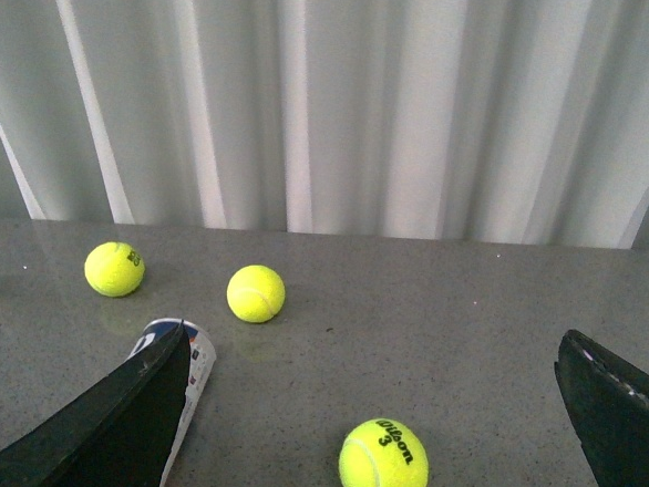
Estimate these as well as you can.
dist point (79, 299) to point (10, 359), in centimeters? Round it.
About 11 cm apart.
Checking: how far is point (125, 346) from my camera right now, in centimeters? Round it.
Approximately 49 cm.
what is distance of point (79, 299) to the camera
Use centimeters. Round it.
Point (79, 299) sits about 56 cm away.
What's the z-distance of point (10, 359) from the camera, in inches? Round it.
That's 19 in.
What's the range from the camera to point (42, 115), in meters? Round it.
It's about 0.66 m away.
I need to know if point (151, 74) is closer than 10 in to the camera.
No
